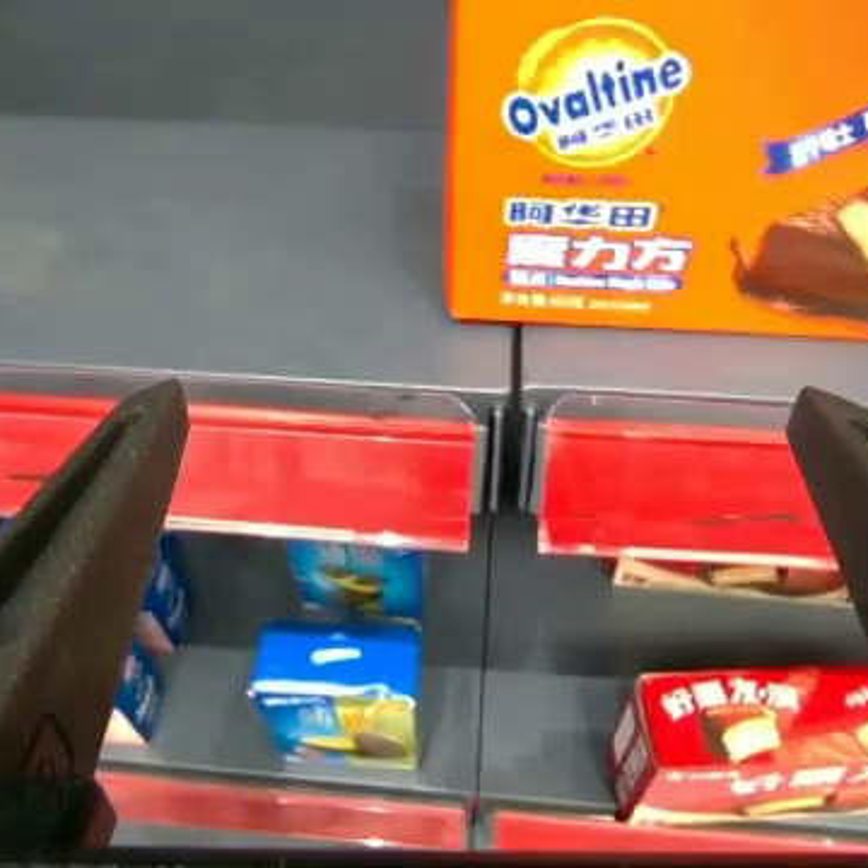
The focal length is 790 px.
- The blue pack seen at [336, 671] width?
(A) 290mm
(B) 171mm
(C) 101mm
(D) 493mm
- (C) 101mm
